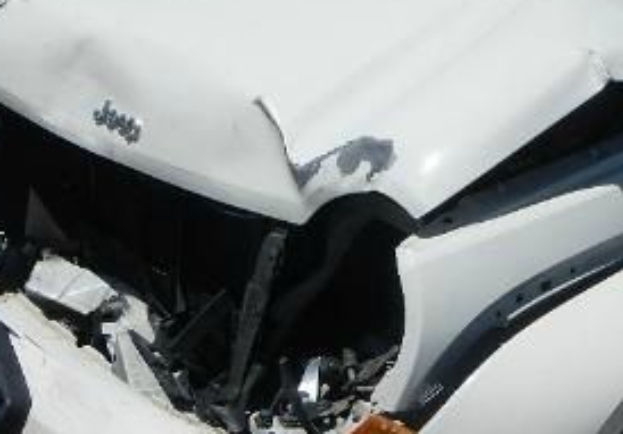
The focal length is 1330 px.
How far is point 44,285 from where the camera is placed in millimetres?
2700

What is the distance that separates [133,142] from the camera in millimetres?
2435

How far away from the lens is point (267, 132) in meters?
2.28

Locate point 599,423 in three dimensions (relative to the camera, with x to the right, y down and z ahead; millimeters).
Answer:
(452, 326, 2066)

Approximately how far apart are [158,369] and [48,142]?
64 cm

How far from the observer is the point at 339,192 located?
7.16 feet

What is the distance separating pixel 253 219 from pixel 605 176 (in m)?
0.64

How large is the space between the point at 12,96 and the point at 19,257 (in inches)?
13.2

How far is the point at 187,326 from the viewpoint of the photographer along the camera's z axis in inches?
95.6

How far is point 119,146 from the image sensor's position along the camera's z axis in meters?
2.46

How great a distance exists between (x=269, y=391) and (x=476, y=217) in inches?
19.3

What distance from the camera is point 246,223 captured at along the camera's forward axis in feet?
8.25

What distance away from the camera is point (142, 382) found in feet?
7.99

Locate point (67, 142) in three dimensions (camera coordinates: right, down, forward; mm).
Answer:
(-483, -150, 2703)

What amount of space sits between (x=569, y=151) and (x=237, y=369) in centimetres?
71

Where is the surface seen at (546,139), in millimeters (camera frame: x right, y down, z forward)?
(415, -136, 2321)

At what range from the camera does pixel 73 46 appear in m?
2.58
